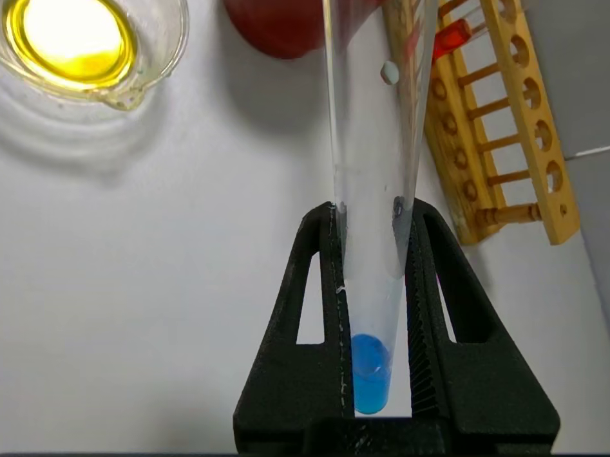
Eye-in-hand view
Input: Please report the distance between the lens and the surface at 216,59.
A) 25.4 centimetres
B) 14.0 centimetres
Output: A
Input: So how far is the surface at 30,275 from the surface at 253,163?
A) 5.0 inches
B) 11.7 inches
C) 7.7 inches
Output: A
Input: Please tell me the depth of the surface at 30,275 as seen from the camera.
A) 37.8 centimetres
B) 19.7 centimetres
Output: B
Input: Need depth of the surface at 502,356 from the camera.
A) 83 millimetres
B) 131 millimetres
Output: A
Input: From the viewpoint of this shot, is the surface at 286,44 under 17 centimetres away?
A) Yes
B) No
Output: B
